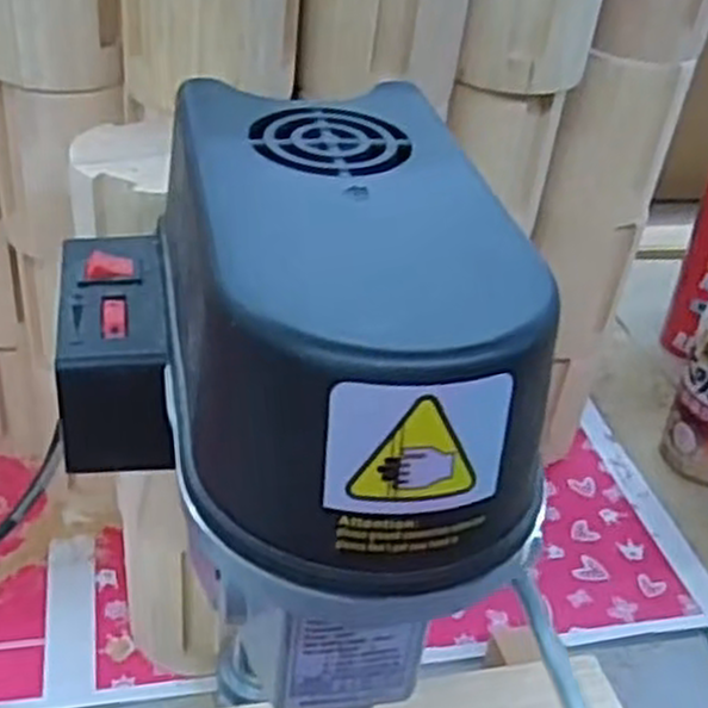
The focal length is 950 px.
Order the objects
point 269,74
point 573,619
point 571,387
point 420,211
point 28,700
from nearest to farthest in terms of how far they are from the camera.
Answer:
1. point 420,211
2. point 269,74
3. point 28,700
4. point 573,619
5. point 571,387

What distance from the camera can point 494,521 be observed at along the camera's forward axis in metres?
0.220

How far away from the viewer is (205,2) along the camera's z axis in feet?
1.299

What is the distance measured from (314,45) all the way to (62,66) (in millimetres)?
118

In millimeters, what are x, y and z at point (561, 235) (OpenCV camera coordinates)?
(126, -72, 583)

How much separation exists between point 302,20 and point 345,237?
0.262 m

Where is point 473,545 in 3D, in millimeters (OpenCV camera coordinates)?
(27, 44, 219)

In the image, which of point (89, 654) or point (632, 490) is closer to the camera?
point (89, 654)

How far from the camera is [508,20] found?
0.470 metres

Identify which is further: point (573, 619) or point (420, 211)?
point (573, 619)

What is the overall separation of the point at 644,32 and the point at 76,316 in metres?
0.374

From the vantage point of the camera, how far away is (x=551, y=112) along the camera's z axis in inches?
20.41

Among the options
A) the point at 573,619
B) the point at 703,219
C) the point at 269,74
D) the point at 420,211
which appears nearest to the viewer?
the point at 420,211

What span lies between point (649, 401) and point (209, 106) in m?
0.575

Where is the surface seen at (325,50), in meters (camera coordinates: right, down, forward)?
(-0.013, -0.143, 0.448)

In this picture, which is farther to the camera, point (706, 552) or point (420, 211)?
point (706, 552)

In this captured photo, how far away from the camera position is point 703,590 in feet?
2.017

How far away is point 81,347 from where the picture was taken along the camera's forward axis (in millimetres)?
280

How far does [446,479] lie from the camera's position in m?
0.204

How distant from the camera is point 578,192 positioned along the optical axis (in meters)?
0.569

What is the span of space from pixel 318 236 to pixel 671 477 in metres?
0.552

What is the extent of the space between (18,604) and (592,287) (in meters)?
0.406

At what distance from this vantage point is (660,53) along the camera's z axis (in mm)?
532
